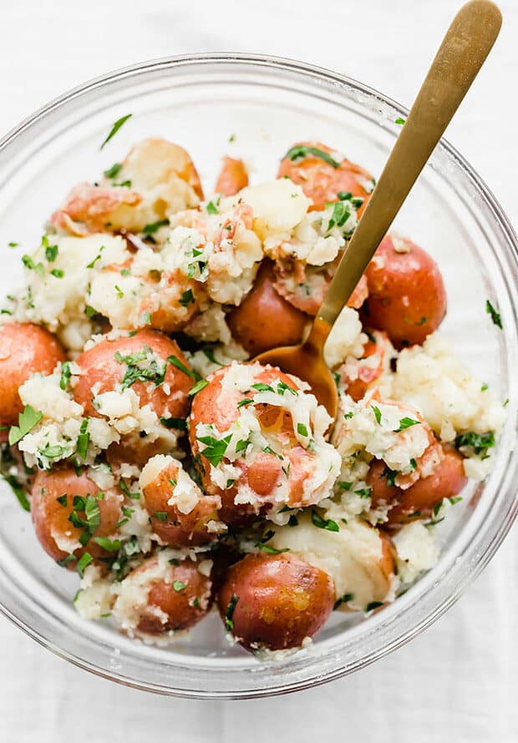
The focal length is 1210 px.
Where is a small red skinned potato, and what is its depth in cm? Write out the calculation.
Location: (252, 459)
Opposite edges: (219, 369), (289, 506)
Size in pixels = sqrt((289 - 219)**2 + (506 - 369)**2) = 154 px
Physical size ~ 4.9 cm
Distance from the camera = focal length * physical size / size in pixels = 1210 * 4.9 / 154 = 38.5 cm
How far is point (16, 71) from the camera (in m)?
0.501
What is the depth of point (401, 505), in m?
0.413
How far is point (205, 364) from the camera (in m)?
0.422
